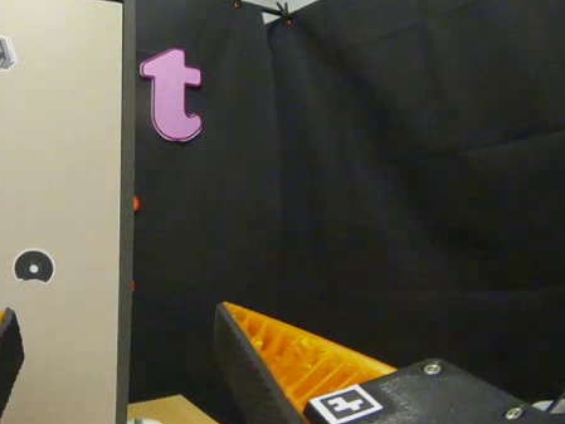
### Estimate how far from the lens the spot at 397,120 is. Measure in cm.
106.3cm

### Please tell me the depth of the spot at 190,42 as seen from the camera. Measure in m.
1.126m

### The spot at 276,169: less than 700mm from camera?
no

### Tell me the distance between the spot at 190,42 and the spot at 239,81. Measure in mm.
216mm

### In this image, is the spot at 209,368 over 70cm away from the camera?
yes

